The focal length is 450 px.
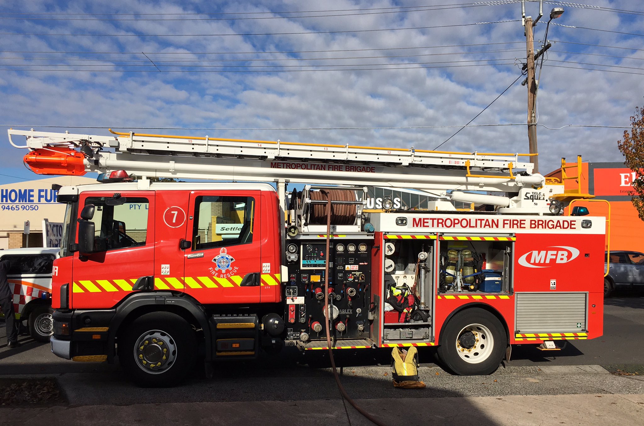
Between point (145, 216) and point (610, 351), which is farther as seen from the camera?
point (610, 351)

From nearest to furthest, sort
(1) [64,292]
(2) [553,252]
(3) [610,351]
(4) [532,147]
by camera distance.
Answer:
(1) [64,292], (2) [553,252], (3) [610,351], (4) [532,147]

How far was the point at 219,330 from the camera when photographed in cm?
601

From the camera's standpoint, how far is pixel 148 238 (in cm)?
600

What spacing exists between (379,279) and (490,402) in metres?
2.12

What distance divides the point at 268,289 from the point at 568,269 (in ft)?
15.3

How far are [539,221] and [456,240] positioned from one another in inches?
53.7

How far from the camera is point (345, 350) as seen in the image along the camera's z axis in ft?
27.2

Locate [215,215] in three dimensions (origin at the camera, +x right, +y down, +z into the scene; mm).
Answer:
(-1472, 28, 6176)

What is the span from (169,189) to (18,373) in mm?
3828

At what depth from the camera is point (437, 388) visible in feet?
20.2

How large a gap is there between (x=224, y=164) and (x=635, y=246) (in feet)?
77.1

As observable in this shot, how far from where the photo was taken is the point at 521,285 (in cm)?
686

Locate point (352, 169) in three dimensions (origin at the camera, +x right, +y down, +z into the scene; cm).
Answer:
(51, -73, 746)

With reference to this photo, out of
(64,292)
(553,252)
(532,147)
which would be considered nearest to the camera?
(64,292)

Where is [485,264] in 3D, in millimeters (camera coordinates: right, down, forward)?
(2650, 836, 7258)

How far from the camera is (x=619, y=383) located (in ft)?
21.4

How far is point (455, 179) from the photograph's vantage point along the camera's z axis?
784 cm

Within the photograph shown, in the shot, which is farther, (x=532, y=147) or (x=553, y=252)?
(x=532, y=147)

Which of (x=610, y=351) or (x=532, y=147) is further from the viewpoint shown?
(x=532, y=147)

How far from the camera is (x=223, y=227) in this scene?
6145mm

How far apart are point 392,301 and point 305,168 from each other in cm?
253

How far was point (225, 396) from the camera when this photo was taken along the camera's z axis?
5766 millimetres
